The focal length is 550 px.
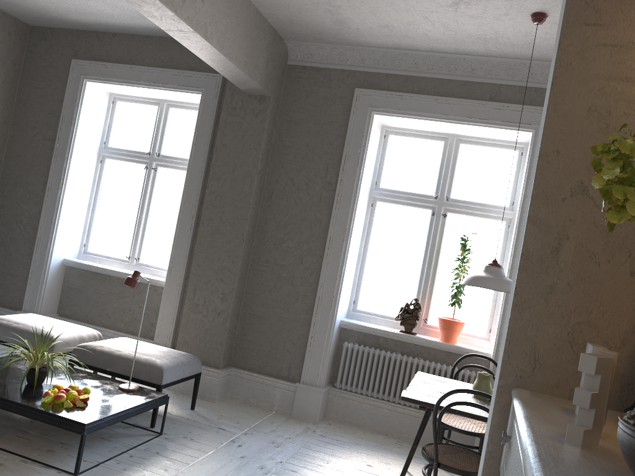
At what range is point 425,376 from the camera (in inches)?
158

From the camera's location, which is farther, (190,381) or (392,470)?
(190,381)

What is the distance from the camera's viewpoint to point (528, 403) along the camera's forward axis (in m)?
1.08

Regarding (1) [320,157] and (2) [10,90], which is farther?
(2) [10,90]

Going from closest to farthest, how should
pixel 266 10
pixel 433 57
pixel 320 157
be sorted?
pixel 266 10
pixel 433 57
pixel 320 157

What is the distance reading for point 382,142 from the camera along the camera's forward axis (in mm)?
5223

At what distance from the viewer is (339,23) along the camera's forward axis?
438cm

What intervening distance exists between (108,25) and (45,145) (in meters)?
1.42

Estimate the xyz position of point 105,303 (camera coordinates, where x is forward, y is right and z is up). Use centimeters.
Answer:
(570, -244, -68)

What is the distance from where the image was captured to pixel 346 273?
488 cm

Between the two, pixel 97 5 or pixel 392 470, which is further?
pixel 97 5

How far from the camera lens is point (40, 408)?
3.21 meters

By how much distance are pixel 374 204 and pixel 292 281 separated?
1.07 metres

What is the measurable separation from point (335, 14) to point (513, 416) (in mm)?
3747

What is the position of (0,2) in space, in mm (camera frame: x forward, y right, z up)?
(5386, -3343, 2308)

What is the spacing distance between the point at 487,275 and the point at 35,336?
2.94m

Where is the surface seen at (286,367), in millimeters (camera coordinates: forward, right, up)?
(4914, -492, -1162)

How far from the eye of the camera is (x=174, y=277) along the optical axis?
524 centimetres

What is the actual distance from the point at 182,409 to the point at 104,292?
1.88 metres

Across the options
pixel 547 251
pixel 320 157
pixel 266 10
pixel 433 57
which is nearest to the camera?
pixel 547 251

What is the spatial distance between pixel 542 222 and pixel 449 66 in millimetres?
3763

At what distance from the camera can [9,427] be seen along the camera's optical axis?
3556 mm

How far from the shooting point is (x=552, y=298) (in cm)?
123
